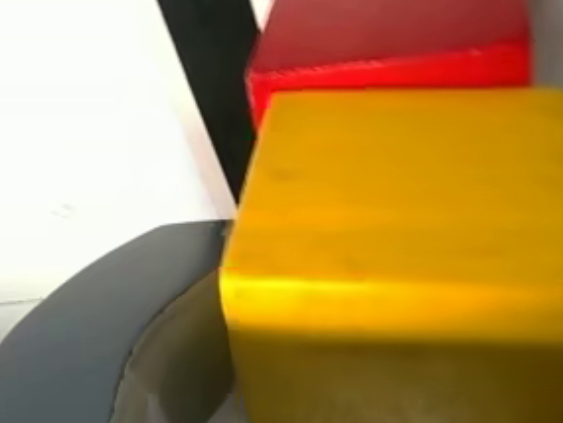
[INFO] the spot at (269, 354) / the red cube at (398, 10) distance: 2.3 inches
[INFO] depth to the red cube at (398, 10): 4.8 inches
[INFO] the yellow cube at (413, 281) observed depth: 3.2 inches
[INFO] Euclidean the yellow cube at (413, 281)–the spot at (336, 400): 0.8 inches
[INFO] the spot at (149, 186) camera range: 7.2 inches
